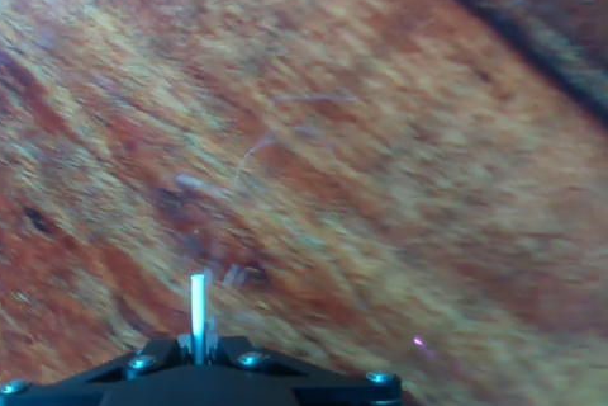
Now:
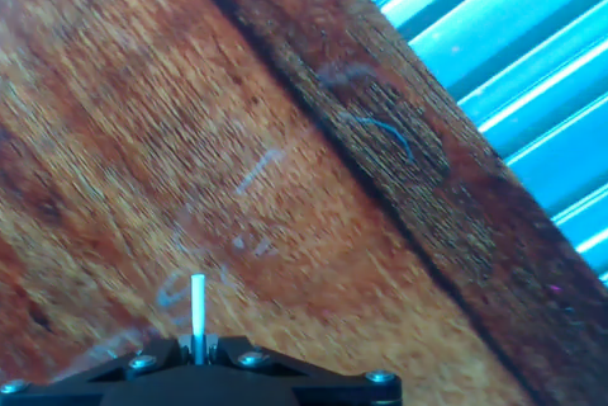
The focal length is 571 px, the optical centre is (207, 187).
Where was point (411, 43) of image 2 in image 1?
out of view
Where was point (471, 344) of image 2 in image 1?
out of view
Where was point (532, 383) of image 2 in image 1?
out of view
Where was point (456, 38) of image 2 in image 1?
out of view
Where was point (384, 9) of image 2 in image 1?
out of view
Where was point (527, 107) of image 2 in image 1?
out of view
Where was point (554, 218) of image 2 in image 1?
out of view
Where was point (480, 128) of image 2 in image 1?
out of view
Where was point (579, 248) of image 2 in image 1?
out of view
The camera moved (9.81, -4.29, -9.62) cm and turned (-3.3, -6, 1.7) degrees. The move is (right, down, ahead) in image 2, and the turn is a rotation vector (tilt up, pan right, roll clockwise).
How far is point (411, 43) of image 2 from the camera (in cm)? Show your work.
Same point in image 1: out of view, so can't triangulate
Estimated depth ≈ 31.8 cm
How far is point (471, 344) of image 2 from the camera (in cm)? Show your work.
Same point in image 1: out of view, so can't triangulate
Estimated depth ≈ 34.1 cm
